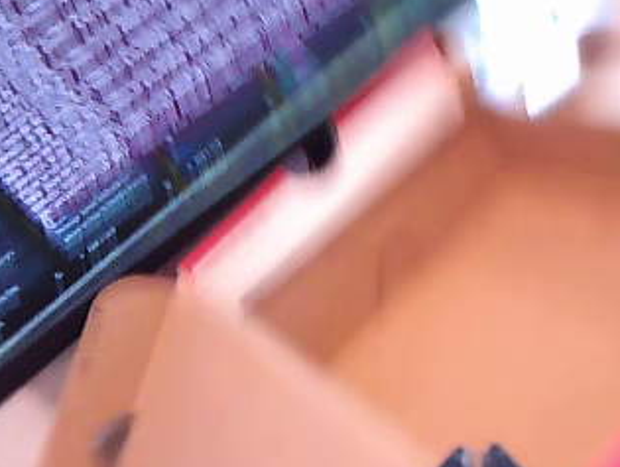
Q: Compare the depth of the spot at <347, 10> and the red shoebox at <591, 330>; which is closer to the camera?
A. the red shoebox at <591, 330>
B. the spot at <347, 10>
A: A
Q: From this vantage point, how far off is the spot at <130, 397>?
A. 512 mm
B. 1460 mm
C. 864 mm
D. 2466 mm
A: A
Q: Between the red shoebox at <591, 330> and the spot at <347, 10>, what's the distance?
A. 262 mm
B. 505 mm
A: A
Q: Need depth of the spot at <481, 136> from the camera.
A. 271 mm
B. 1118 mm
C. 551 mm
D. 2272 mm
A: C
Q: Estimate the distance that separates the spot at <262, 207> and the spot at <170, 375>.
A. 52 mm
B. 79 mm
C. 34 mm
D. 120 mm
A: D
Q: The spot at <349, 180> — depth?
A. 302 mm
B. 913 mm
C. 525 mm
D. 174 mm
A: C
